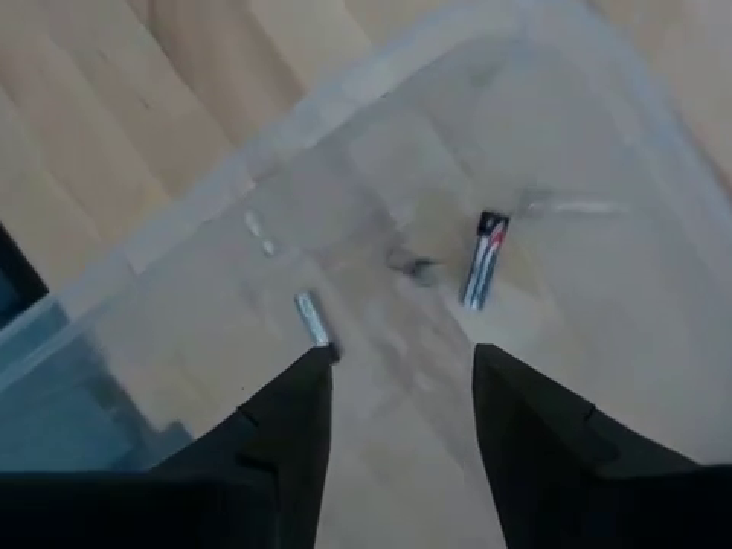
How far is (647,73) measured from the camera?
236mm

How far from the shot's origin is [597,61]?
237 millimetres

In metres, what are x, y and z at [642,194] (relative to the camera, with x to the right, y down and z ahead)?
(0.133, -0.039, 0.244)

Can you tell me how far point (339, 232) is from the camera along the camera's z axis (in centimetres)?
26.6

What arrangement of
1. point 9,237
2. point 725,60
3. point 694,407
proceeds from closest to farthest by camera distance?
point 725,60 < point 694,407 < point 9,237

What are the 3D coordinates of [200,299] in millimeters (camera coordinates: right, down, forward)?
(-96, 15, 283)

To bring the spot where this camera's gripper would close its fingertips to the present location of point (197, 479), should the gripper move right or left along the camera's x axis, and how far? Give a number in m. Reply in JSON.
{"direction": "left", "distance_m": 0.018}

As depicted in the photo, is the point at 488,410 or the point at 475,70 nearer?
the point at 488,410

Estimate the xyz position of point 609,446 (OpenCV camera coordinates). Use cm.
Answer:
(3.0, 2.1, 6.3)

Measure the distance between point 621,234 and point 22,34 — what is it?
0.34 m

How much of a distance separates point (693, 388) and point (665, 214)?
90 mm

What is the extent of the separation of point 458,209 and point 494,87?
0.06 metres

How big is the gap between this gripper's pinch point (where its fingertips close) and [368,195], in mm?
163

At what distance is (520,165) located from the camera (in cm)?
24.9

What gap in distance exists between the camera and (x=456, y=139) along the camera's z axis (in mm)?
251

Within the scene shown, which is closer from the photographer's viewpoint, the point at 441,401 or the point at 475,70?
the point at 475,70

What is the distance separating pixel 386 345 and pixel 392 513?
0.10 meters

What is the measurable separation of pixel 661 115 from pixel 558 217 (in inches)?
2.53

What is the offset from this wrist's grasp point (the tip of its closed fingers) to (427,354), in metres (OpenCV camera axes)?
(0.027, 0.024, 0.161)

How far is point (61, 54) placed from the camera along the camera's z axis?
0.27 metres

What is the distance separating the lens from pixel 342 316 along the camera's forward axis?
0.896 ft

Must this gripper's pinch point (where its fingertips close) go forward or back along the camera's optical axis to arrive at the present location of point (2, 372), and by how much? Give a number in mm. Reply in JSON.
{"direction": "forward", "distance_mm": 37}

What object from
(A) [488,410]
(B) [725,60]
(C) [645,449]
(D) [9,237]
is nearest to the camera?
(C) [645,449]

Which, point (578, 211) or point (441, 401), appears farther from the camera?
point (441, 401)

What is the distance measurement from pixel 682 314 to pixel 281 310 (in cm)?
20.6

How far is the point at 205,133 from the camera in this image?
26.7cm

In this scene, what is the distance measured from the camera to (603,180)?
0.24m
